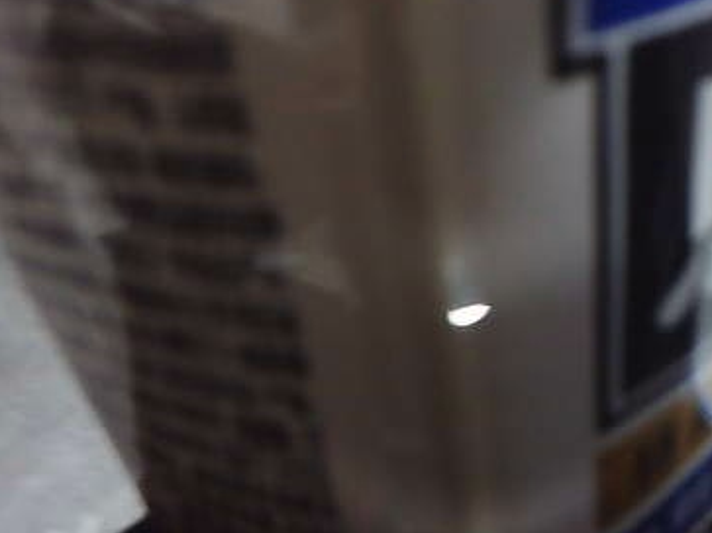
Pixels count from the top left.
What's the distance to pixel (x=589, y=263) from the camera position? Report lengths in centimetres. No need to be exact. Around 5 centimetres.
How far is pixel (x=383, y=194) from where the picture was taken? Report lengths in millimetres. Around 45 millimetres.
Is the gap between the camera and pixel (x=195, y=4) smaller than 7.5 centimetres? Yes.
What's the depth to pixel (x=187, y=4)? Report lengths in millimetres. Around 45 millimetres.
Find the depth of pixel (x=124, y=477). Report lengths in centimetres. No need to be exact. Around 35 centimetres.
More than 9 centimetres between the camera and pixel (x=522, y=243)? No.
